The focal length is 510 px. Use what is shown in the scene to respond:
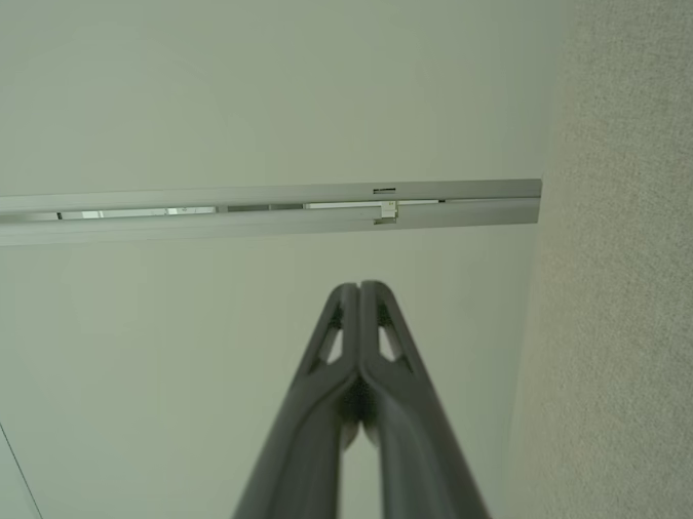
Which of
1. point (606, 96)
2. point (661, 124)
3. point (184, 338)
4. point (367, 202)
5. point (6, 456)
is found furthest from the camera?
point (6, 456)

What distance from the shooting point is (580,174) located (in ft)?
0.878

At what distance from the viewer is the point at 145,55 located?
438mm

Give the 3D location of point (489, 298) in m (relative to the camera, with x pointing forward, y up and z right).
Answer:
(0.641, -0.050, 0.181)

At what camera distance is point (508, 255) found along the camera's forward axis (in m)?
0.617

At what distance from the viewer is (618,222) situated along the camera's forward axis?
0.768 ft

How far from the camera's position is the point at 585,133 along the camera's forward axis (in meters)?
0.262

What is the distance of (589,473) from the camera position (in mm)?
270

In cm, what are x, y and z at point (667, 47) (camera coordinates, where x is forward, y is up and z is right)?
(19.6, 8.4, 12.7)

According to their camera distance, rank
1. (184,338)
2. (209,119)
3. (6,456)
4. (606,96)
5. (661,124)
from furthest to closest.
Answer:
(6,456)
(184,338)
(209,119)
(606,96)
(661,124)

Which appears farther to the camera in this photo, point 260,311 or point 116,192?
point 260,311

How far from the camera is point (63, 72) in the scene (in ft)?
1.450

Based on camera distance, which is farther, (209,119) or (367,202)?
(367,202)

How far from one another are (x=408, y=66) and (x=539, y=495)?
36.0cm

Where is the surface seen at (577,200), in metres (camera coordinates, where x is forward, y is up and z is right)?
(0.273, 0.032, 0.125)

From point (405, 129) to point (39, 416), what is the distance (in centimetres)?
54.5

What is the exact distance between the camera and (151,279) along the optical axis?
52.5 cm

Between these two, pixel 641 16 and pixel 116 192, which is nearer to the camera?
pixel 641 16

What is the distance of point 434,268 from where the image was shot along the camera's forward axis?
0.603 m

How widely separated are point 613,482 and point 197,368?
44.9cm

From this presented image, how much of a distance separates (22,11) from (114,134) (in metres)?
0.125

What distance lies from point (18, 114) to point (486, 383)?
2.165 feet

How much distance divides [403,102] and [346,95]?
5.3 cm
